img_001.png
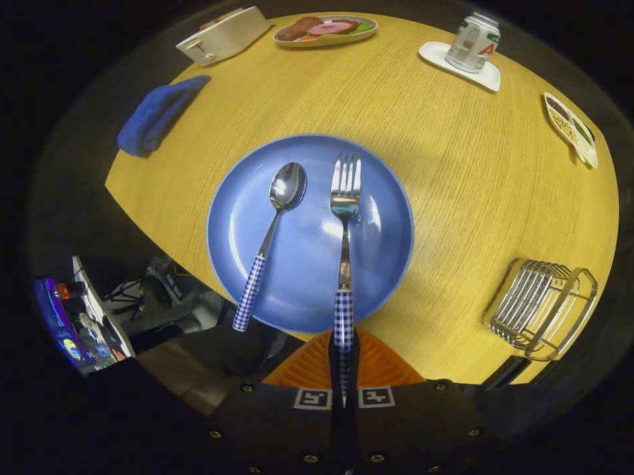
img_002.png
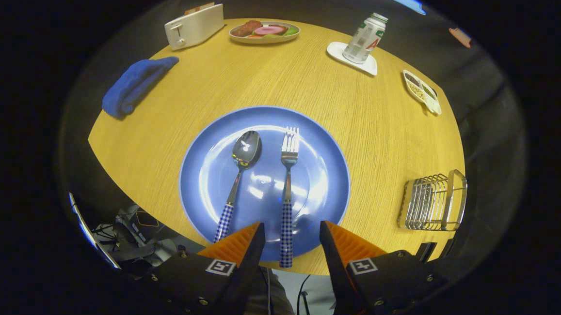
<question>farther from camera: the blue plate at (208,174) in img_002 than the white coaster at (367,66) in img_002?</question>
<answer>No</answer>
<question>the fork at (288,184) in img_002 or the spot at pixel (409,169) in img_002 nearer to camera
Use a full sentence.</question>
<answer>In the depth comparison of the fork at (288,184) in img_002 and the spot at pixel (409,169) in img_002, the closer one is the fork at (288,184) in img_002.</answer>
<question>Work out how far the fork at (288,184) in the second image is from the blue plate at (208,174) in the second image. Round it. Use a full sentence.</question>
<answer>Going straight from the fork at (288,184) in the second image to the blue plate at (208,174) in the second image covers 0.10 m.</answer>
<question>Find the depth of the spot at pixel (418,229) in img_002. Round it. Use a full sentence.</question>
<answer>The scene depth at the spot at pixel (418,229) in img_002 is 0.14 m.</answer>
